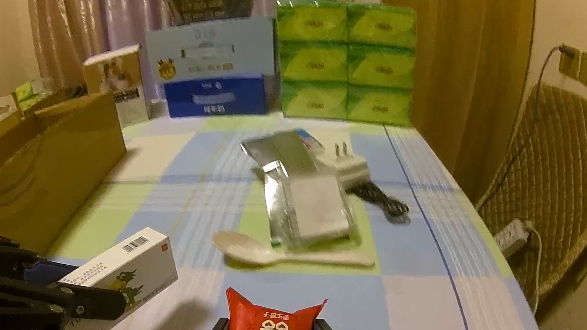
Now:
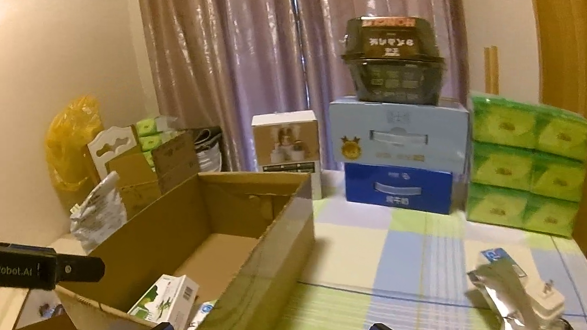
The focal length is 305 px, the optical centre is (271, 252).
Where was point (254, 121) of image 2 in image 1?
[87, 62]
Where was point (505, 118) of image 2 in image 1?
[311, 17]
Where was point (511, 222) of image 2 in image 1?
[333, 113]
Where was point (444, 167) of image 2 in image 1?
[254, 71]
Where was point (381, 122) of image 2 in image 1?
[190, 40]
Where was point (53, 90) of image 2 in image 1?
out of view
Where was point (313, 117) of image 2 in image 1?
[136, 49]
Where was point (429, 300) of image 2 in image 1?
[211, 178]
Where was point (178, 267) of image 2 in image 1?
hidden
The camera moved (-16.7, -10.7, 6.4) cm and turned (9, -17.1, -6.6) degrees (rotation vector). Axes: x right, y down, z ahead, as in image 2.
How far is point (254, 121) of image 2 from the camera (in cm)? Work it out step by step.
Match in image 1: (87, 62)
Lens distortion: too large to triangulate
Estimated depth ≈ 59.7 cm
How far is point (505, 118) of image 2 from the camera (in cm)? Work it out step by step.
Match in image 1: (311, 17)
Lens distortion: too large to triangulate
Estimated depth ≈ 38.2 cm
